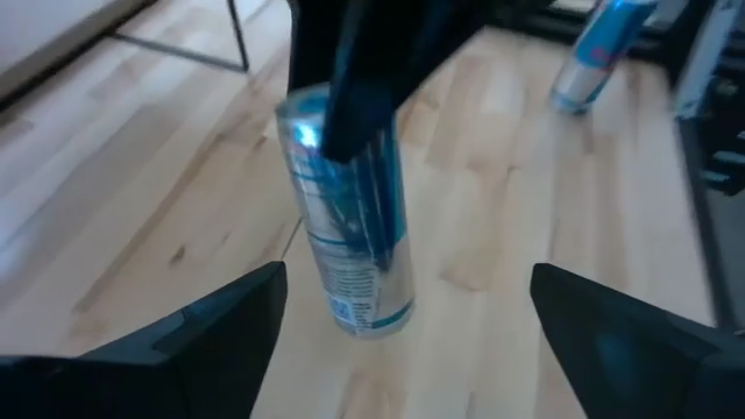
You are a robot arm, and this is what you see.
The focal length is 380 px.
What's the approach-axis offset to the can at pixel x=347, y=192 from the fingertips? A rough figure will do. 5 cm
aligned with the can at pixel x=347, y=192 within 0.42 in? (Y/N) N
